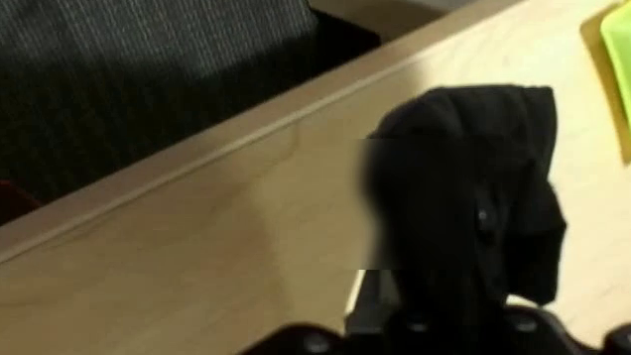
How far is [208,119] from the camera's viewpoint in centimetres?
113.4

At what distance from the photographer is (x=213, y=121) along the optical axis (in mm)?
1138

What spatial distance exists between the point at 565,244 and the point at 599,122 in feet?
0.230

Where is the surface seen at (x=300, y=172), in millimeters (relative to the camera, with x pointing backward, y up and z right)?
(-311, 2, -7)

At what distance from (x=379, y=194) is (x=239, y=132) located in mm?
160

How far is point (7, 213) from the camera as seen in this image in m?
1.043

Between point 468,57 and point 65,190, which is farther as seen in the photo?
point 65,190

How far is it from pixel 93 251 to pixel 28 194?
83.5 centimetres

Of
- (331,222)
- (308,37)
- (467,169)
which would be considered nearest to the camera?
(467,169)

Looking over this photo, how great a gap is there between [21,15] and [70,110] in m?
0.144

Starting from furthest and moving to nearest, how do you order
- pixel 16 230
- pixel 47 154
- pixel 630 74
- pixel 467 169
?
pixel 47 154, pixel 630 74, pixel 16 230, pixel 467 169

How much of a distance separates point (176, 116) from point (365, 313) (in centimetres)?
100.7

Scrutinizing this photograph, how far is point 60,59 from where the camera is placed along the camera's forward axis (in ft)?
3.319

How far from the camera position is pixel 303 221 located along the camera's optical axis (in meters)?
0.322

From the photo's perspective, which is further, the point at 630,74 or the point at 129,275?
the point at 630,74

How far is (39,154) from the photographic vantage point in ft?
3.414

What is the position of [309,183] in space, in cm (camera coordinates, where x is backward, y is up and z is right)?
(-31.5, -0.3, -0.3)

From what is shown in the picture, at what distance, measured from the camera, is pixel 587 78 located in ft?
1.198

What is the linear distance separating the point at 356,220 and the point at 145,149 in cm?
82.2

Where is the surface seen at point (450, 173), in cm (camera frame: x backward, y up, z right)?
(-14.4, 0.1, 2.7)

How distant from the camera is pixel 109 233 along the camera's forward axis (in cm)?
28.4

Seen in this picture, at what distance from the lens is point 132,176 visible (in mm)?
293

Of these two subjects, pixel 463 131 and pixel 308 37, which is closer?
pixel 463 131
